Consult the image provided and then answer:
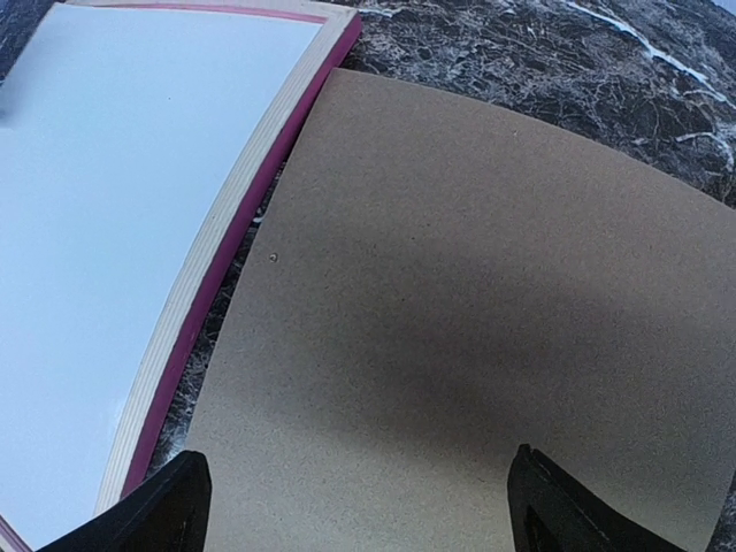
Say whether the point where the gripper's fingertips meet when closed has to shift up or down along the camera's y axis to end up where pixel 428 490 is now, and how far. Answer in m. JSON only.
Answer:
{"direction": "down", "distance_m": 0.046}

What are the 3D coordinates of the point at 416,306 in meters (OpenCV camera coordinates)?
(0.027, 0.014, 0.181)

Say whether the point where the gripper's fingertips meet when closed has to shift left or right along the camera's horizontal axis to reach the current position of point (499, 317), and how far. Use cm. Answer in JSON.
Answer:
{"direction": "right", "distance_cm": 6.6}

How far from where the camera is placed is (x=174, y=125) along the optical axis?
0.219 m

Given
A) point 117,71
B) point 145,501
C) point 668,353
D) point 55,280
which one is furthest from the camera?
point 117,71

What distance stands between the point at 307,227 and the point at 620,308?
16.5 centimetres

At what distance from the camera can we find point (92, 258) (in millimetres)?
206

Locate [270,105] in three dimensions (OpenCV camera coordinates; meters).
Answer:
(-0.046, -0.092, 0.194)

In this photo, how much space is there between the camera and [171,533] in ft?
0.238

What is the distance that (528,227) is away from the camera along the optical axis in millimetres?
182

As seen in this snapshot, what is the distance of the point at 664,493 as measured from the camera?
14.4cm

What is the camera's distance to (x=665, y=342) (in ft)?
0.530

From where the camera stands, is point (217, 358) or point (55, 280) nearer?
point (217, 358)

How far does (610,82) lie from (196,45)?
284 millimetres

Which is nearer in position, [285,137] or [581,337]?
[581,337]

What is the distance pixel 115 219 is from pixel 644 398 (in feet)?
1.033

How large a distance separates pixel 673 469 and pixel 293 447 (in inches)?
7.94

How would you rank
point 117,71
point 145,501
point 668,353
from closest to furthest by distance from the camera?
point 145,501 < point 668,353 < point 117,71

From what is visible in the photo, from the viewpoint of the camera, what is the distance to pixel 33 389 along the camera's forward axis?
193 millimetres

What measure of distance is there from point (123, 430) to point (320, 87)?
0.699 ft

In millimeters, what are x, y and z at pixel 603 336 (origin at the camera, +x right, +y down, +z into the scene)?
(121, 29, 167)

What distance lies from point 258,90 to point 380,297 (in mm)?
146

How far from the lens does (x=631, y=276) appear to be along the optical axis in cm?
17.1

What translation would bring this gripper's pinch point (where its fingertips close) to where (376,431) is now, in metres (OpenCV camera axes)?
(0.008, 0.019, 0.077)

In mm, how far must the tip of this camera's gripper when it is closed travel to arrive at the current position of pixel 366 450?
80

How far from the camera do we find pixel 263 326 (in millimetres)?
186
